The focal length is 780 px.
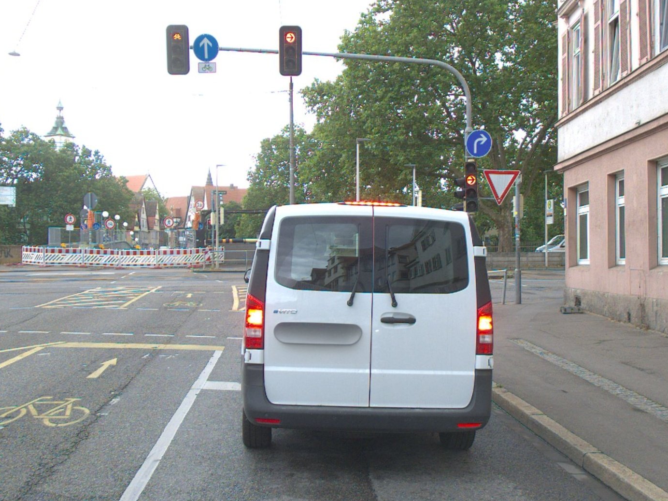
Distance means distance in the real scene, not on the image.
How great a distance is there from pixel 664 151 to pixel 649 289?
241 centimetres

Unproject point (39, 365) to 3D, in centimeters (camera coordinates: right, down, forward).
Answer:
(-380, 141, 1002)

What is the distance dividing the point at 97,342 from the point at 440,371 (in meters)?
8.18

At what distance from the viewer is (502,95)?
43.1 meters

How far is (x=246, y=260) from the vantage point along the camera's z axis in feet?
158

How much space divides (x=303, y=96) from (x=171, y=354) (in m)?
35.8

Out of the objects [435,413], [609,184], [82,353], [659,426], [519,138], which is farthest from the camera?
[519,138]

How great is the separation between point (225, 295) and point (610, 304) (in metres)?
10.9

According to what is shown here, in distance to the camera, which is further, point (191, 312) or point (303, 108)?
point (303, 108)

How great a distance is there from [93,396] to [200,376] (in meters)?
1.64

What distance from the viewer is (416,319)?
5510 millimetres

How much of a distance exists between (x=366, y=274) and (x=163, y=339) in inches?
314

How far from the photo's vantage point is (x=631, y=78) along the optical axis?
580 inches

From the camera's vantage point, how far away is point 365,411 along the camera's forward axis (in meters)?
5.36

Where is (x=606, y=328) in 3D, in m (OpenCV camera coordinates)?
(5.00, 1.37, 14.33)

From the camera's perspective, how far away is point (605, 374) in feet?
31.7

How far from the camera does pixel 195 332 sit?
1370cm

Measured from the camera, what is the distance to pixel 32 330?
1350cm

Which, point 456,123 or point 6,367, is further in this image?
point 456,123

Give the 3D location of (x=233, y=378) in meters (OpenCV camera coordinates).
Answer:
(-1.23, 1.48, 9.43)

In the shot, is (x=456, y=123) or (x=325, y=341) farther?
(x=456, y=123)

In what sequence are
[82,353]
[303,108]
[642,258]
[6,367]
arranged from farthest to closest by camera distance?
1. [303,108]
2. [642,258]
3. [82,353]
4. [6,367]

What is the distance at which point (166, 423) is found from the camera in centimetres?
693
